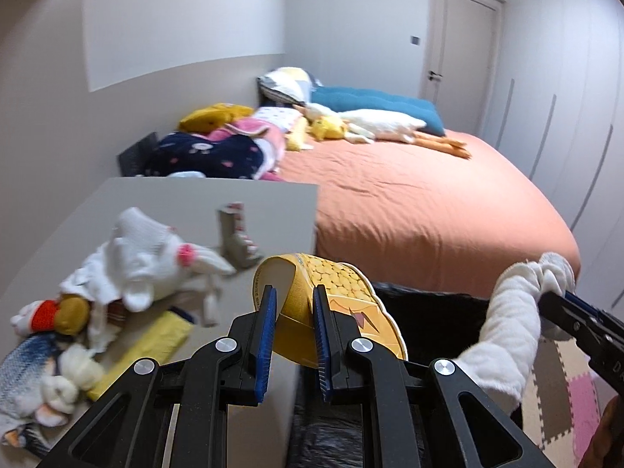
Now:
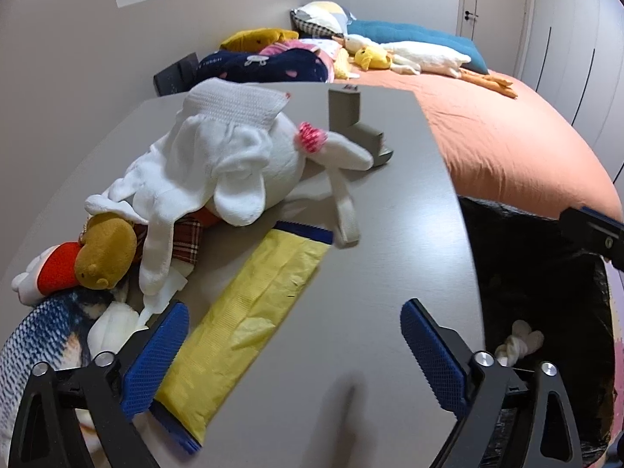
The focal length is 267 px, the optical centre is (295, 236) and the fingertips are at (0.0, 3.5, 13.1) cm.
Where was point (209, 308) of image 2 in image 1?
[124, 353]
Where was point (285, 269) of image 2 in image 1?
[164, 337]
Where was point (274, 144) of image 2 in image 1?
[160, 263]
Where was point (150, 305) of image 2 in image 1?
[95, 347]
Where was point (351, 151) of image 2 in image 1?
[214, 265]
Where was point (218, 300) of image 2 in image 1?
[129, 349]
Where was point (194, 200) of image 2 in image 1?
[117, 293]
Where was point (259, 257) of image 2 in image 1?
[154, 328]
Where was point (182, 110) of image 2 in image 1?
[116, 229]
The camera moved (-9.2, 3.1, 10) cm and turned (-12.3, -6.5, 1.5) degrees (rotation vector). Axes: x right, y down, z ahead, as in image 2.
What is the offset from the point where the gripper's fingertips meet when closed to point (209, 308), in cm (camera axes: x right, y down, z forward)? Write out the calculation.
In image 1: (124, 353)
Lens distortion: too large to triangulate
Estimated depth ≈ 14.2 cm
Right of the camera ≈ -4.9 cm
Down from the camera ≈ 4.1 cm
From the fingertips = (right, down, depth) - fingertips = (-4.9, 4.1, 14.2) - (0.0, 3.5, 13.1) = (-4.9, 0.6, 1.1) cm
Between the fingers? maybe
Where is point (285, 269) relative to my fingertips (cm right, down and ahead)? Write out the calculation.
In image 1: (164, 337)
Lens distortion: too large to triangulate
Estimated depth ≈ 15.2 cm
Right of the camera = (x - centre x) · depth / focal length = (285 - 295) · 15.2 / 267 = -0.6 cm
Down from the camera = (y - centre y) · depth / focal length = (269 - 236) · 15.2 / 267 = 1.9 cm
From the fingertips = (right, down, depth) - fingertips = (-0.6, 1.9, 15.2) - (0.0, 3.5, 13.1) = (-0.6, -1.6, 2.1) cm
Between the fingers? no
